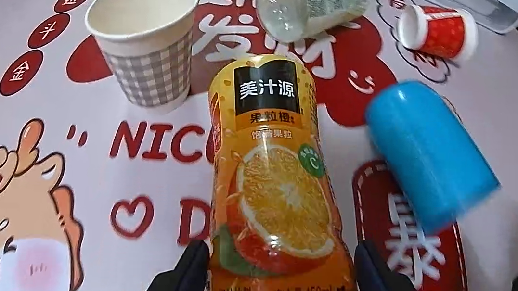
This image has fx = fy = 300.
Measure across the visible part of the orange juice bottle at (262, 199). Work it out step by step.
Actual size ≈ 4.9 cm
Endpoints: (212, 208), (332, 189)
Apparent size = √((332 − 212)² + (208 − 189)²) = 121 px
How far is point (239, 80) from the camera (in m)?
0.134
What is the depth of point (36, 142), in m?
0.179
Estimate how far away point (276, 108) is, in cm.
12.6
